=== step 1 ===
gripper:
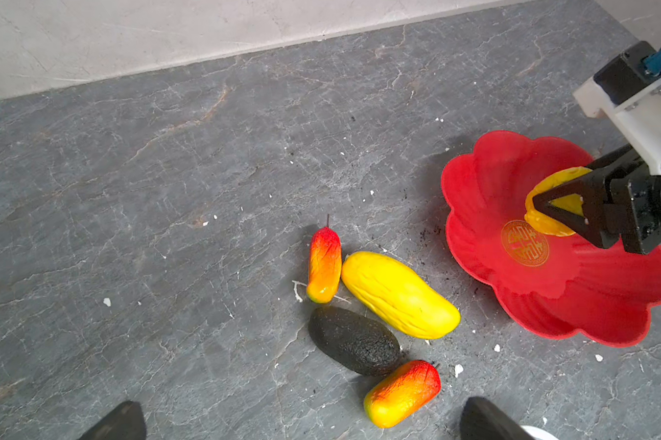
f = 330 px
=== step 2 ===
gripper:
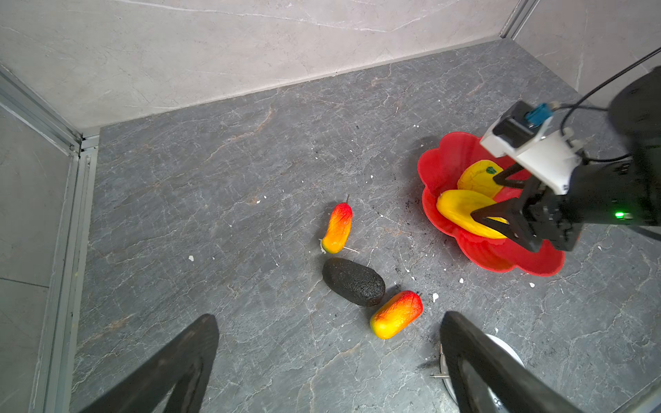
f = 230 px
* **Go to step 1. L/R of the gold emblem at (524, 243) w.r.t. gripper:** right
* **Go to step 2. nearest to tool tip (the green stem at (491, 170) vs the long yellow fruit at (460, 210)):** the long yellow fruit
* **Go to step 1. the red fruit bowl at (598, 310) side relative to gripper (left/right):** right
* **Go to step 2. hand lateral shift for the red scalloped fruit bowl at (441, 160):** 0.222 metres right
